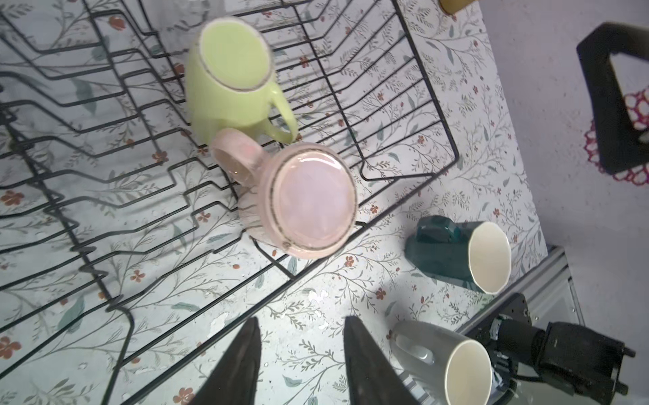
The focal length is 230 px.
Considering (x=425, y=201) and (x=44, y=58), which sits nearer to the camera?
(x=44, y=58)

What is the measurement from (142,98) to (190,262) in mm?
184

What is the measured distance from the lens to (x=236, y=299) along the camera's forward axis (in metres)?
0.277

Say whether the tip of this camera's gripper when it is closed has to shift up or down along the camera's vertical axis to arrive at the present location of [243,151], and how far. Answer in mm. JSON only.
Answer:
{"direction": "up", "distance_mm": 85}

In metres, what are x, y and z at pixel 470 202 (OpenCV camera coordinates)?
(0.327, 0.004, 0.449)

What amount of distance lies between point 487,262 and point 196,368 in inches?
15.19

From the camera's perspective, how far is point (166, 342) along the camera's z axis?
24.8 cm

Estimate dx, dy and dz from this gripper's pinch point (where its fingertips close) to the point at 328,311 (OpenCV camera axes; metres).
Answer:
(0.032, 0.095, 0.225)

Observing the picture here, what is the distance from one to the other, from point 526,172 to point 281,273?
678 mm

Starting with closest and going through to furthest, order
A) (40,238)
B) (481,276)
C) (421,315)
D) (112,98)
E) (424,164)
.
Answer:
1. (40,238)
2. (112,98)
3. (481,276)
4. (421,315)
5. (424,164)

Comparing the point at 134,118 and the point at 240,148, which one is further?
the point at 134,118

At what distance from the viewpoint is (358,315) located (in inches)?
13.20

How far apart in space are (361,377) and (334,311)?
10.63 inches

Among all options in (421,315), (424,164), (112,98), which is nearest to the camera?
(112,98)

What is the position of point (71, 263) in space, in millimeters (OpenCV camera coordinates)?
(-231, 58, 225)

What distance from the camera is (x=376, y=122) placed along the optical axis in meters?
0.383

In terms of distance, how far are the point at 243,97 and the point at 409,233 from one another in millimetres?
334

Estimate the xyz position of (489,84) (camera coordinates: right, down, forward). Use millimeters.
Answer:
(415, -244, 510)

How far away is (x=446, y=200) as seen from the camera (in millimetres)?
426

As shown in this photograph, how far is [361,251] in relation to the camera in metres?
0.348

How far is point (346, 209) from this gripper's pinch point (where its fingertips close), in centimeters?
10.1

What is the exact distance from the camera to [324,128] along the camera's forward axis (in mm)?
346

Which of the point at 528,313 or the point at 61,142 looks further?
the point at 528,313

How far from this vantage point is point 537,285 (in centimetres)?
50.2

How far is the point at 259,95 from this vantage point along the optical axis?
182 mm

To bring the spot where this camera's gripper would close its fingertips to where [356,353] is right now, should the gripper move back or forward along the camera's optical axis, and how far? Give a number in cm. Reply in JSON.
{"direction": "back", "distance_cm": 1.9}

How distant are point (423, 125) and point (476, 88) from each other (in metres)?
0.192
